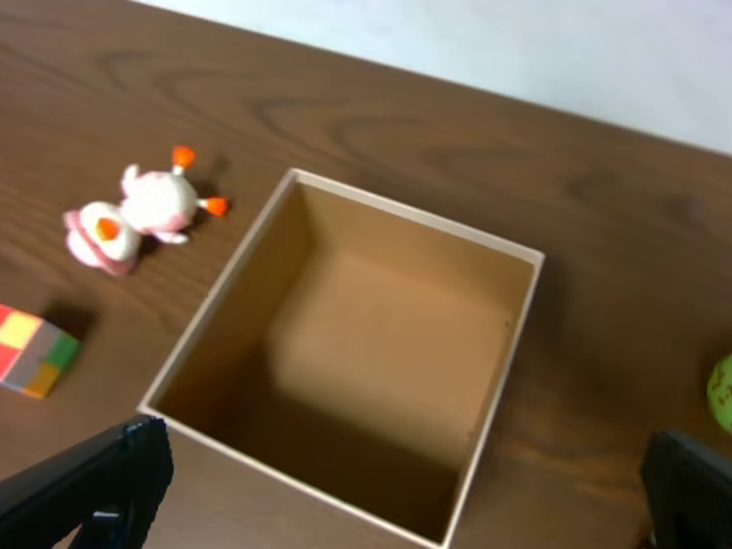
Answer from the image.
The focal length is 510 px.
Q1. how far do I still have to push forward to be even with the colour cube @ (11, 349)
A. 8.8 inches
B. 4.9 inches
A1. A

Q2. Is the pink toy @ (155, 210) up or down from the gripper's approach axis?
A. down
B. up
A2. A

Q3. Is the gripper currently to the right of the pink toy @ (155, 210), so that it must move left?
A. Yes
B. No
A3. A

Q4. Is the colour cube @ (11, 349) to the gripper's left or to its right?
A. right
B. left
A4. B

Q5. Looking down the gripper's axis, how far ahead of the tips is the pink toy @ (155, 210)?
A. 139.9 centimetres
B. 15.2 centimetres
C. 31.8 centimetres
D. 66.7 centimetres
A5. C

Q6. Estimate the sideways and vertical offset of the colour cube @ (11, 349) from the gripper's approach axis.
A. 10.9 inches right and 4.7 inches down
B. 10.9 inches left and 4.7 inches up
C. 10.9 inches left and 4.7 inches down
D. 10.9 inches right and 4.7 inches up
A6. C

